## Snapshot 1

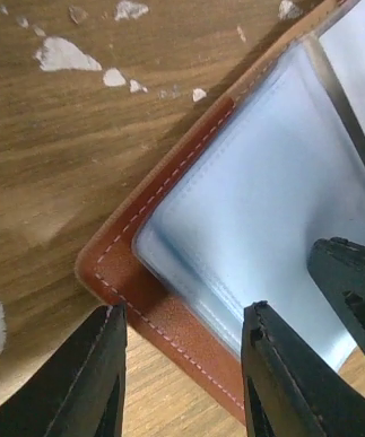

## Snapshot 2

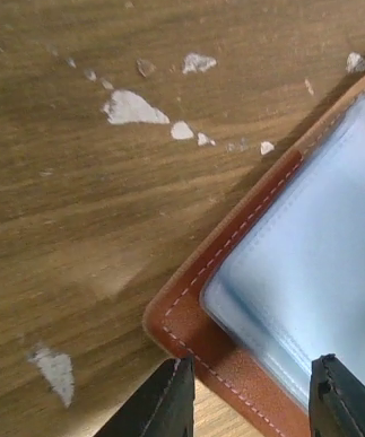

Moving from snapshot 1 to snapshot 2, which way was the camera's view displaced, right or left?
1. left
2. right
1. left
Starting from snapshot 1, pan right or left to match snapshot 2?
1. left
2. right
1. left
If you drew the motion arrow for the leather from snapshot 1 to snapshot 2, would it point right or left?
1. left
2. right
2. right
